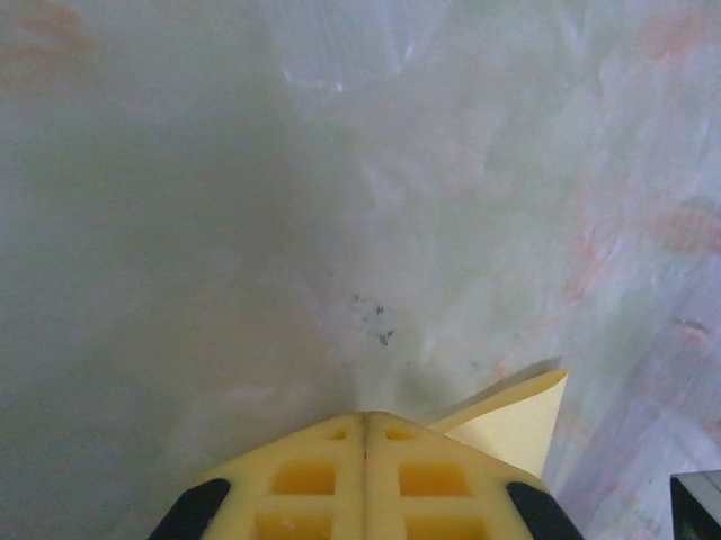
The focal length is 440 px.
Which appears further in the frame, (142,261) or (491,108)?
(491,108)

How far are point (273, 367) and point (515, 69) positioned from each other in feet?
0.27

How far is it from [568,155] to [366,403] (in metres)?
0.09

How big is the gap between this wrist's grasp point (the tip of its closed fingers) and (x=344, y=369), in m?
0.01

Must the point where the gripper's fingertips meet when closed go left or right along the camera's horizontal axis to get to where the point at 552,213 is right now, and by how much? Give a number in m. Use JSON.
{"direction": "right", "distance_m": 0.052}

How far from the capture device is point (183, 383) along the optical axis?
6.9cm

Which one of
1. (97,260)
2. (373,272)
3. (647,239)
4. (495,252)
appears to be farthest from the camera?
(647,239)

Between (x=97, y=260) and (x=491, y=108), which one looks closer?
(x=97, y=260)

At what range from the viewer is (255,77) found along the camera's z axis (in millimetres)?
63

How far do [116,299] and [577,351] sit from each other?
150 mm

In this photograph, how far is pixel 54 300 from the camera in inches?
2.20

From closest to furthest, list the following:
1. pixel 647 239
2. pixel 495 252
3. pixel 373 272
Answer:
pixel 373 272
pixel 495 252
pixel 647 239

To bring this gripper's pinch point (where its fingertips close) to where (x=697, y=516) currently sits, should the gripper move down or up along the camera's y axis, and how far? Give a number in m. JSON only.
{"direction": "down", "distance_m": 0.060}

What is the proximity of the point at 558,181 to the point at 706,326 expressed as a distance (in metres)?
0.22

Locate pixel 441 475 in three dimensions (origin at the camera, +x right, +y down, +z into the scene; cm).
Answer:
(1.3, 3.3, 7.1)

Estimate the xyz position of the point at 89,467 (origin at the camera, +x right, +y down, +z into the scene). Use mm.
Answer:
(-40, 29, 64)

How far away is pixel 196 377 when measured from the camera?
71 millimetres

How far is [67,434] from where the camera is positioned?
0.06 meters

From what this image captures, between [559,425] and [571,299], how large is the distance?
0.180ft

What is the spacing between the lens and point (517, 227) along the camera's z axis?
0.375 ft

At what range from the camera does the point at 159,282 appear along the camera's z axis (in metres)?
0.06

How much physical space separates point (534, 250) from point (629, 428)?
0.527 feet

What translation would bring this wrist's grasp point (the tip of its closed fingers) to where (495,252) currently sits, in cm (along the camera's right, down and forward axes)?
(3.3, -3.4, 1.6)

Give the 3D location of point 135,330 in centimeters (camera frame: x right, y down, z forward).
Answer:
(-3.2, 0.9, 6.3)

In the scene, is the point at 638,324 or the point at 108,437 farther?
the point at 638,324

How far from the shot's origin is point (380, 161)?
3.20 inches

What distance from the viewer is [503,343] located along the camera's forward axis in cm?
12.5
